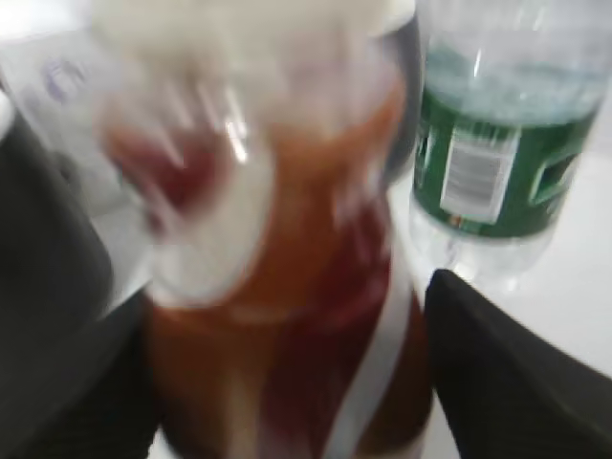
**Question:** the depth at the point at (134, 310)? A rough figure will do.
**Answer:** about 98 mm

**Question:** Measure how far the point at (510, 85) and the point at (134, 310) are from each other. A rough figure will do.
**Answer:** about 121 mm

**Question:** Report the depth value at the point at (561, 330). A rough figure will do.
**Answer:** about 173 mm

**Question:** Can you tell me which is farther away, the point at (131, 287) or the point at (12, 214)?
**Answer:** the point at (131, 287)

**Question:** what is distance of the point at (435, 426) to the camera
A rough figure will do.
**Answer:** about 149 mm

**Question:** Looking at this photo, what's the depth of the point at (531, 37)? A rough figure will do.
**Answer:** about 135 mm

